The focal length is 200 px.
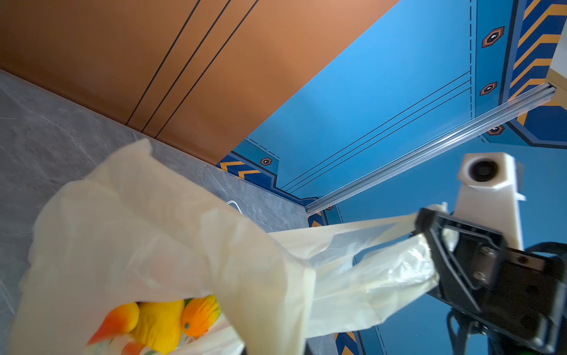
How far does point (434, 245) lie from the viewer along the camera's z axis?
0.147m

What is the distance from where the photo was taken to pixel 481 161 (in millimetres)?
194

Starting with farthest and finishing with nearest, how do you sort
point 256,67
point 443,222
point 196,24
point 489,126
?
point 489,126 → point 256,67 → point 196,24 → point 443,222

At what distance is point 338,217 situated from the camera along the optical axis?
992mm

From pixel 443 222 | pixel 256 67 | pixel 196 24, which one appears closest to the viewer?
pixel 443 222

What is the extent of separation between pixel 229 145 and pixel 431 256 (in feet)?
1.927

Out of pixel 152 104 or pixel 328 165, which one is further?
pixel 328 165

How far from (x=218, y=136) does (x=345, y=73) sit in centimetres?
39.5

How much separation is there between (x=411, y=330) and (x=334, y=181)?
56.8 centimetres

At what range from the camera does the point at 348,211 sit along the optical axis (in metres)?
0.968

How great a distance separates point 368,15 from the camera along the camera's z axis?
411mm

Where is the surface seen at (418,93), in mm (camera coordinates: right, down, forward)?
(423, -227, 591)

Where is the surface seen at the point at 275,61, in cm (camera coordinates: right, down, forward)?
(-0.3, -24.5, 46.1)

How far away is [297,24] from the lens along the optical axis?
40.8 centimetres

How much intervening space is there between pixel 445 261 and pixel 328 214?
0.908 m

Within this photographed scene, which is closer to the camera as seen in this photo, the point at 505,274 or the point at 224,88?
the point at 505,274

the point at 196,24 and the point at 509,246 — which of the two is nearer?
the point at 509,246

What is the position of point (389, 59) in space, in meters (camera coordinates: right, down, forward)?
(0.284, -0.269, 0.498)

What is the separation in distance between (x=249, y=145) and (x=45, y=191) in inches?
18.35

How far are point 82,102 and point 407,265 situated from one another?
68.1 cm

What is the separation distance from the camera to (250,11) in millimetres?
380

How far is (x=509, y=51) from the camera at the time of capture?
527 millimetres

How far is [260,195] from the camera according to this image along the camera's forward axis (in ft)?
2.658
